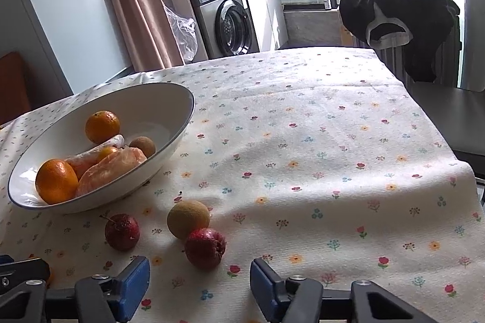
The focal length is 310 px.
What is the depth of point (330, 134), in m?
0.237
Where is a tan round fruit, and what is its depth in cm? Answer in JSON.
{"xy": [188, 219], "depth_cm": 18.8}
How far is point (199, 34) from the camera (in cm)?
146.6
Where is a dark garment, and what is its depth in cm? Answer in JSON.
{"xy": [398, 7], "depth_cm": 69.2}
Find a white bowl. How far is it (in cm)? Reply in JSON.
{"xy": [174, 101], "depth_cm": 30.2}
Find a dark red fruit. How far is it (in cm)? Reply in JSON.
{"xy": [122, 231], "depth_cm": 19.9}
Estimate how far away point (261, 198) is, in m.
0.202
